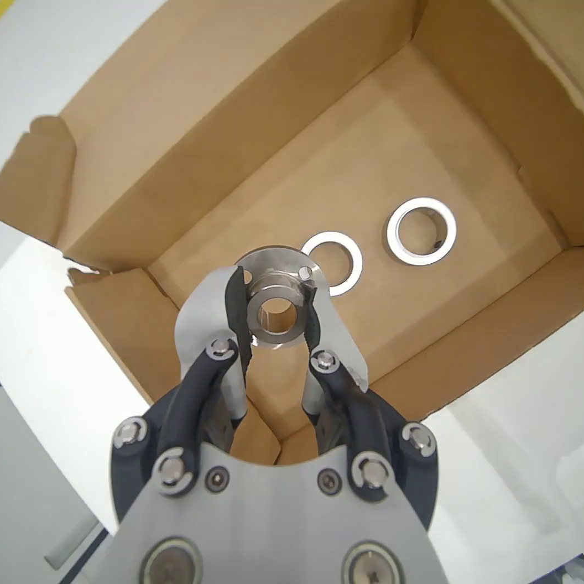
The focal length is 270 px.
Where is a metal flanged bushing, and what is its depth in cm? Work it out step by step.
Position in the image: (434, 209)
Edges: (386, 231), (456, 231)
Apparent span = 456 − 386 = 70 px
True span ≈ 5.0 cm
Depth = focal length × true span / apparent span = 270 × 5.0 / 70 = 19.3 cm
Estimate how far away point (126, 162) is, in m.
0.19
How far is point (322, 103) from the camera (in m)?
0.20
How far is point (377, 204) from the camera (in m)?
0.21
